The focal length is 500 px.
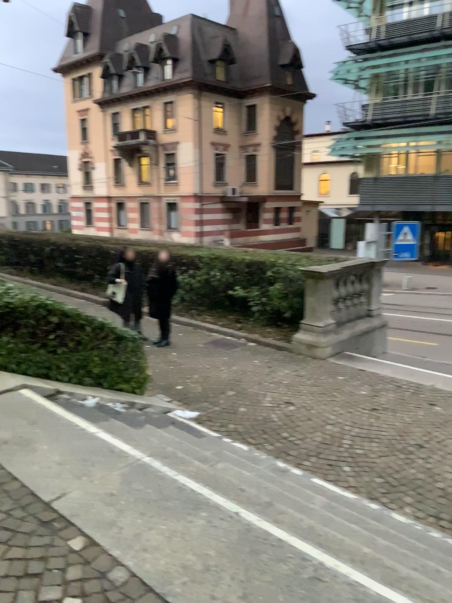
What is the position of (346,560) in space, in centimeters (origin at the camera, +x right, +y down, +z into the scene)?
(57, 124, 234)

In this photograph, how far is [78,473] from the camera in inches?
117

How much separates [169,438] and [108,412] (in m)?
0.59

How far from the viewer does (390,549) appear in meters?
2.68

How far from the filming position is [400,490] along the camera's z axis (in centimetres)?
431

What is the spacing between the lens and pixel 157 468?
298 cm

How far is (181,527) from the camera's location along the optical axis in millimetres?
2484

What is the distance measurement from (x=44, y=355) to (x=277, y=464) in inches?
98.8

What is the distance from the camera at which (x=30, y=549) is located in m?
2.31

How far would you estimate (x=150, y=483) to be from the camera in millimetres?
2865

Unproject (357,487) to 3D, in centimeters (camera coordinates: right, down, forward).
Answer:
(112, 162, 422)

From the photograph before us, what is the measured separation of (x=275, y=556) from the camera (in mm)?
2297

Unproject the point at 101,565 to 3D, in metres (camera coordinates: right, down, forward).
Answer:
(-0.55, 1.20, 2.23)

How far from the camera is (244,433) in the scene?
16.2 feet
